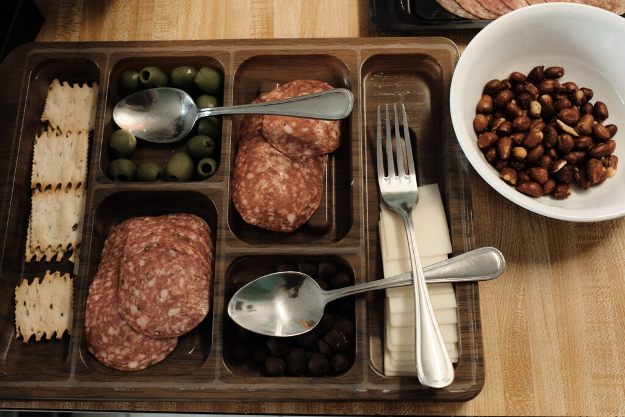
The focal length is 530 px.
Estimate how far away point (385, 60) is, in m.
0.41
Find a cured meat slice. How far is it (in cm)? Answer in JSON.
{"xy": [110, 321], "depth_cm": 37.2}
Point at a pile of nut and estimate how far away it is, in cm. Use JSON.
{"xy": [544, 134], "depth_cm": 37.0}
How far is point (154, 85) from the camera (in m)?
0.42
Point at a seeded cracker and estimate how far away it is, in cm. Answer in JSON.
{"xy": [55, 221], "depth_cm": 40.0}
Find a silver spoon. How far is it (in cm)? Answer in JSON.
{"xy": [309, 300], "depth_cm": 36.6}
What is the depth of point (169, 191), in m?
0.39
